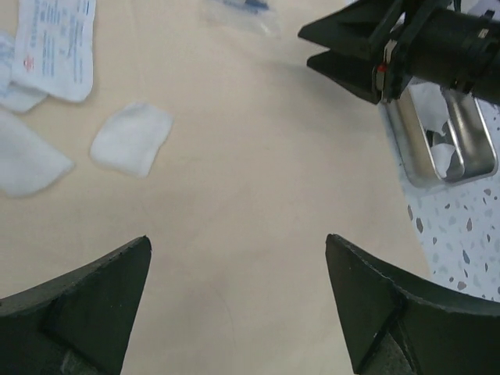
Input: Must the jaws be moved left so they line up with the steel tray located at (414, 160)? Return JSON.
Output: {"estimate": false}
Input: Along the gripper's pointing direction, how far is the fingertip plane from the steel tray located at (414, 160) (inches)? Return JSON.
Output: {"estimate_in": 8.5}
